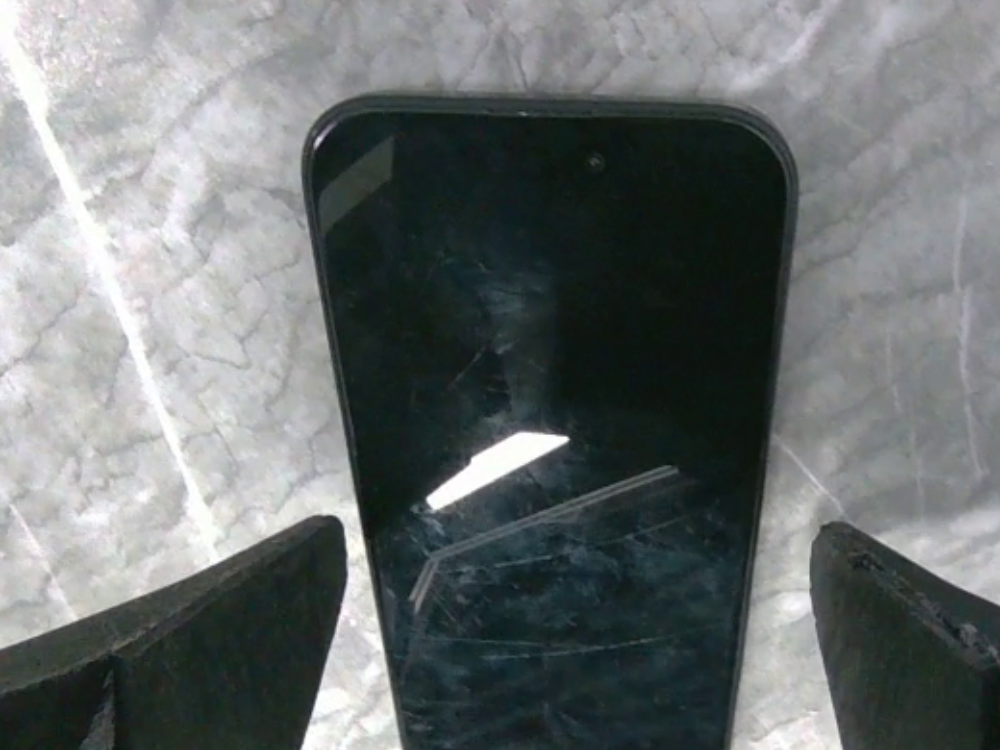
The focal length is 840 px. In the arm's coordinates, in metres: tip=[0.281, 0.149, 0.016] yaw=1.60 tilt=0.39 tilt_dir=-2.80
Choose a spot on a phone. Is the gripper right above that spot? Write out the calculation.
Phone: at (550, 237)
Going straight down, the gripper lands at: (577, 535)
Error right in the picture ≈ -0.002 m
Error up in the picture ≈ 0.054 m
Picture right, in the arm's axes = (cos(yaw), sin(yaw)) = (cos(1.60), sin(1.60)) = (-0.029, 1.000)
Picture up, in the arm's axes = (-sin(yaw), cos(yaw)) = (-1.000, -0.029)
Move = error right * picture right + error up * picture up = -0.002 * (-0.029, 1.000) + 0.054 * (-1.000, -0.029) = (-0.054, -0.004) m
Target = tip + move = (0.281, 0.149) + (-0.054, -0.004) = (0.227, 0.145) m
Distance to move = sqrt((-0.054)^2 + (-0.004)^2) = 0.054 m
Lined up (within 0.02 m)? 0.054 >= 0.02, so no
